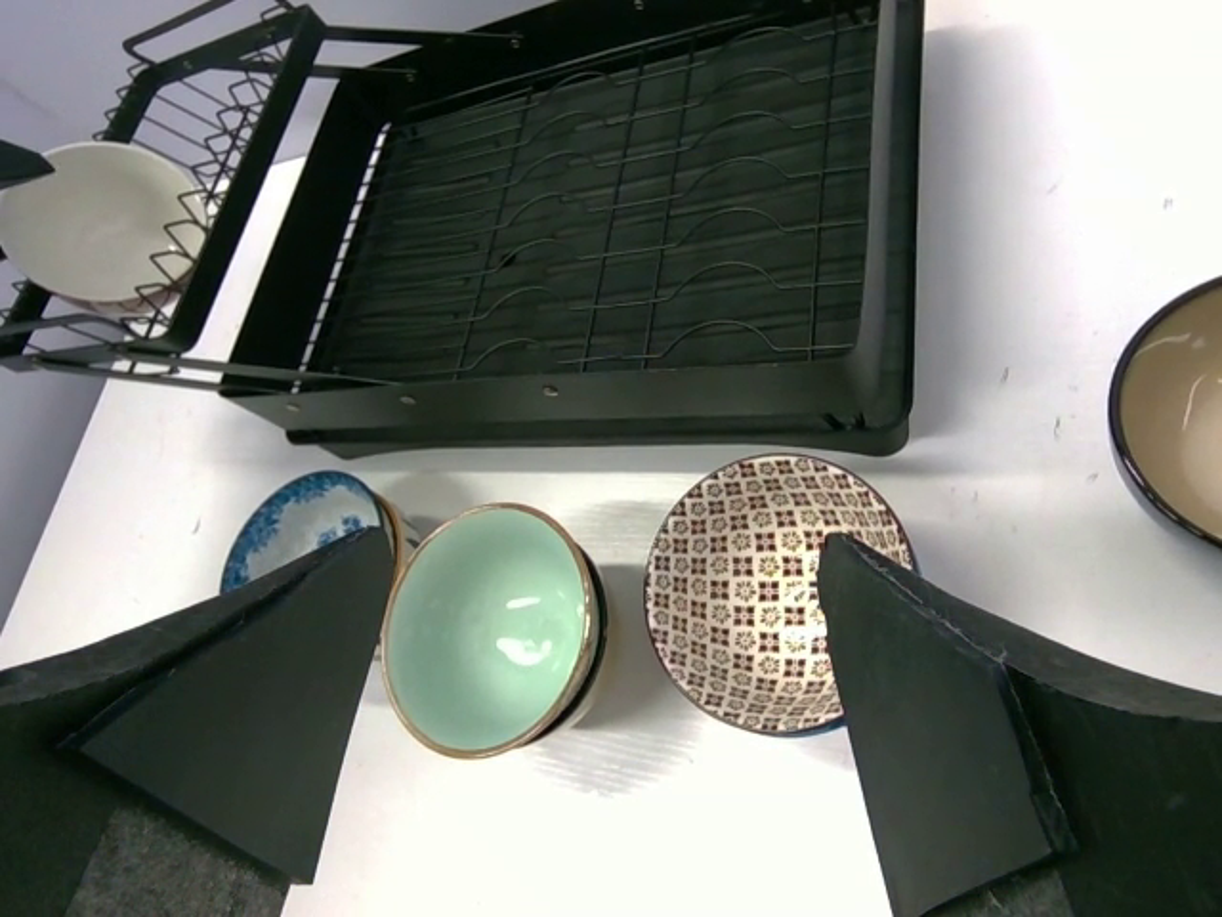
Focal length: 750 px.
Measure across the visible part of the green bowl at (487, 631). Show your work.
Real size ≈ 11.9 cm
Opposite edges: (491, 505), (491, 755)
Size in the image = 755 - 505 = 250 px
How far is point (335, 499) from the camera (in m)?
0.475
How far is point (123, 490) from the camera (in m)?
0.668
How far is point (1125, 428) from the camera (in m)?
0.290
